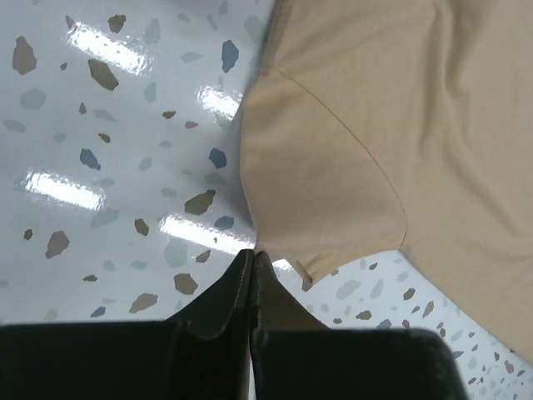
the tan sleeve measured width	10.9cm
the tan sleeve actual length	17.7cm
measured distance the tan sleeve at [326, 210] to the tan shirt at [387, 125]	9.2cm
